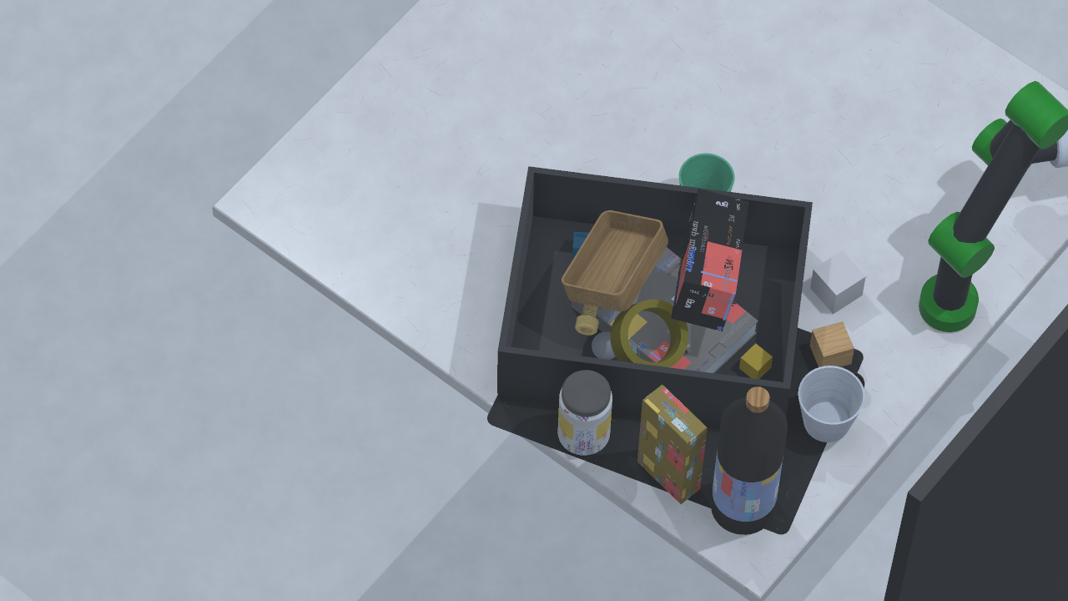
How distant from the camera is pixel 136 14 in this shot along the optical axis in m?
6.635

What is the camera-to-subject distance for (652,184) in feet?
17.278

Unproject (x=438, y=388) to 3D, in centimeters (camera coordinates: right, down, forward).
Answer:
(-15.9, 14.6, 626.8)

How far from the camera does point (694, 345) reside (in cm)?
523.3

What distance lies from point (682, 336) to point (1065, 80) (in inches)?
65.07

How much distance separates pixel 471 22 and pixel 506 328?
600 mm

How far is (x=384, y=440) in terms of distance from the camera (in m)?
6.218

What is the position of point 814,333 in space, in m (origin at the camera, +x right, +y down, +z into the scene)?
(0.390, 0.046, 5.237)

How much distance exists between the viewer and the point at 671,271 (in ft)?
17.361

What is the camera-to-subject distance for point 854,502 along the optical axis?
20.256ft

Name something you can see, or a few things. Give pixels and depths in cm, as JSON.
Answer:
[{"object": "cup", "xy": [830, 401], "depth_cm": 522.8}, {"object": "tray", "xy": [615, 260], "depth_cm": 523.9}]

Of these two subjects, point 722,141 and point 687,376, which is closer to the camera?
point 687,376

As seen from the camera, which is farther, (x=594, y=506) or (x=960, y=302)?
(x=594, y=506)

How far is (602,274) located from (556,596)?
99.6 centimetres

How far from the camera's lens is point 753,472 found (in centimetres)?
496.9

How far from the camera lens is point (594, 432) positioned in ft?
16.822

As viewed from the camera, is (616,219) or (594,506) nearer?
(616,219)

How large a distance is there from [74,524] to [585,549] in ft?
2.726
